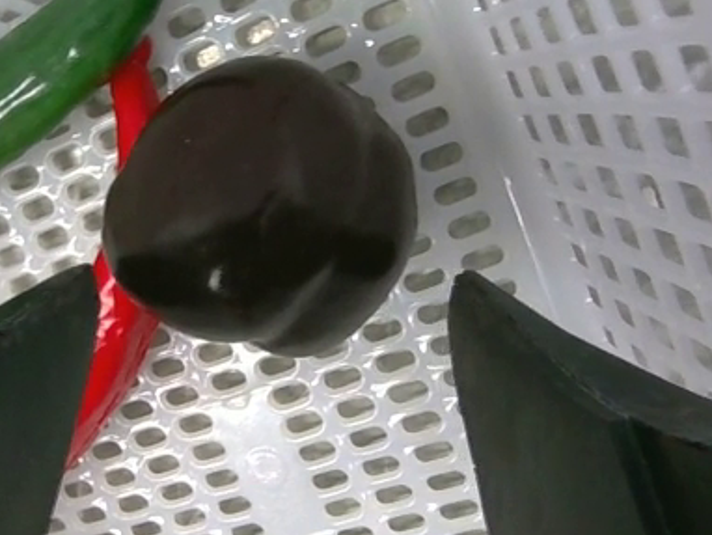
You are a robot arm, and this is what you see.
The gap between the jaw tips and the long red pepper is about 2.2 in.
